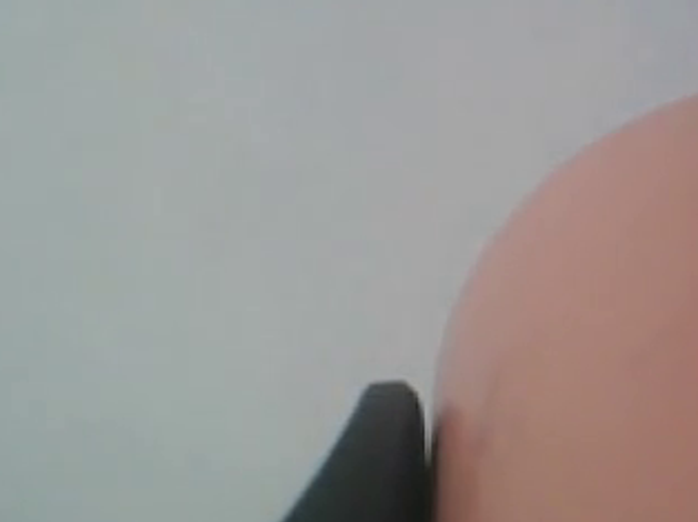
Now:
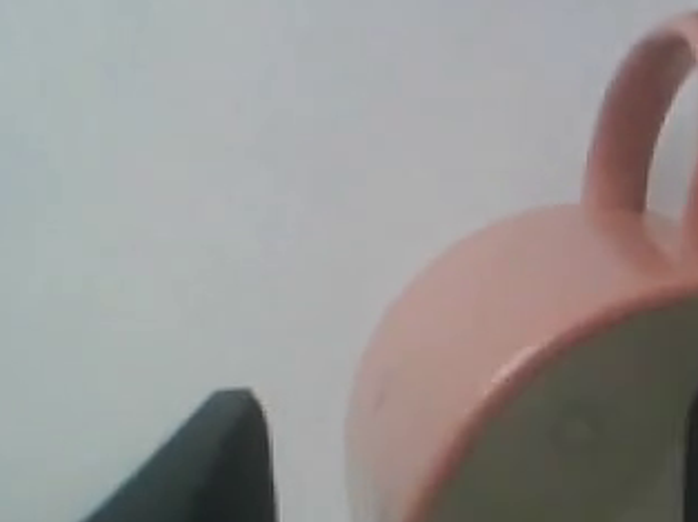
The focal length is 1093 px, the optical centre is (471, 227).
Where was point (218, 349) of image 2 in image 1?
[232, 252]
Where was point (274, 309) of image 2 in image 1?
[308, 199]
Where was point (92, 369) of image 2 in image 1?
[60, 275]
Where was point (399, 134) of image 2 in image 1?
out of view
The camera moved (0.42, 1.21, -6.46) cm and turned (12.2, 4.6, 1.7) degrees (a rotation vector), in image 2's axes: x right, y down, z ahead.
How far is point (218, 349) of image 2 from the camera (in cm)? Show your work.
Match in image 1: (232, 252)
Lens distortion: small
Without the rotation = (232, 252) rotated by (-12.2, -4.6, -1.7) degrees = (134, 502)
Parallax in y = 502 − 349 = 153 px
Pixels from centre = 502 − 227 = 275 px
Depth = (focal length × move down − pixels from centre × move ahead) ÷ parallax = (1093 × 1.21 − 275 × (-6.46)) ÷ 153 = (1322.53 − (-1776.5)) ÷ 153 = 3099.03 ÷ 153 = 20.3 cm
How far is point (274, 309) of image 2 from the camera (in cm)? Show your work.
Match in image 1: (308, 199)
Lens distortion: small
Without the rotation = (308, 199) rotated by (-12.2, -4.6, -1.7) degrees = (216, 442)
Parallax in y = 442 − 309 = 133 px
Pixels from centre = 442 − 227 = 215 px
Depth = (focal length × move down − pixels from centre × move ahead) ÷ parallax = (1093 × 1.21 − 215 × (-6.46)) ÷ 133 = (1322.53 − (-1388.9)) ÷ 133 = 2711.43 ÷ 133 = 20.4 cm
